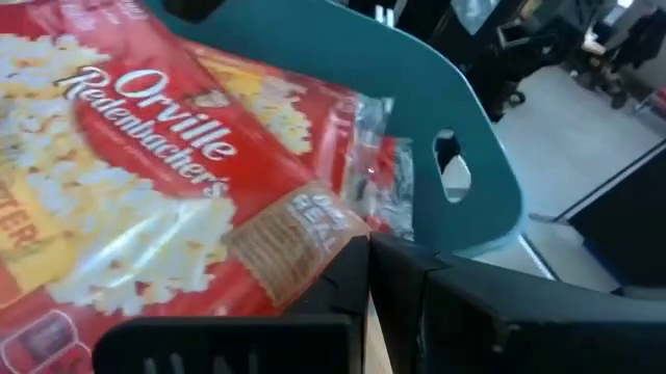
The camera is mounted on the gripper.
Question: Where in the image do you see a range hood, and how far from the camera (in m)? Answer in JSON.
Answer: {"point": null, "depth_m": null}

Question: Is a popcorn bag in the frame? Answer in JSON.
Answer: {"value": true}

